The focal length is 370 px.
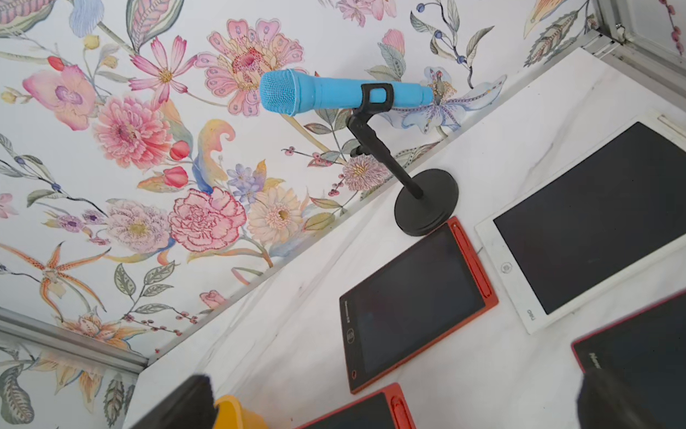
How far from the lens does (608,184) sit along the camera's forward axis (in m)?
0.384

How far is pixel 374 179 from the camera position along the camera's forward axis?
69.8 cm

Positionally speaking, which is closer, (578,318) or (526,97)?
(578,318)

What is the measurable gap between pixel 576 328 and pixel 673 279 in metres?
0.095

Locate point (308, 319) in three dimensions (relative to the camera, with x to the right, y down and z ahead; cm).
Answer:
(-5.2, 15.8, 62.7)

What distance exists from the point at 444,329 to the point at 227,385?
423 mm

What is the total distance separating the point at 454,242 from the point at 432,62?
274 mm

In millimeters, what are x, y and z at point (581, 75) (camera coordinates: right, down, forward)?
(355, -193, 490)

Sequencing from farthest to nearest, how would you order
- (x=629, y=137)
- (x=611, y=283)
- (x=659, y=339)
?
(x=629, y=137) > (x=611, y=283) > (x=659, y=339)

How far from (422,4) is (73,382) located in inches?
39.13

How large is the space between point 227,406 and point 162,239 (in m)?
0.346

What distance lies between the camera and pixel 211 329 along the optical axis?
2.700 ft

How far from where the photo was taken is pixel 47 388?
851 mm

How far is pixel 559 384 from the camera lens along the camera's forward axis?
0.331 metres

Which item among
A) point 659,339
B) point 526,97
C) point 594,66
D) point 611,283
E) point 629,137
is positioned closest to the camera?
point 659,339

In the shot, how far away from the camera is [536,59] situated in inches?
22.46

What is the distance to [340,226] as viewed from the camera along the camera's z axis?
70.0 centimetres

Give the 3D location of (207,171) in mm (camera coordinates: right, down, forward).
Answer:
(-226, -72, 665)

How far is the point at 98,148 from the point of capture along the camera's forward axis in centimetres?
63.0

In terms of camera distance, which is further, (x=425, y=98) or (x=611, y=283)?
(x=425, y=98)

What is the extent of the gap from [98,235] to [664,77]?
94.0 cm

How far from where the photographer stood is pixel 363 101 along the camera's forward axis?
0.450 m

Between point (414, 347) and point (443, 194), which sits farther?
point (443, 194)
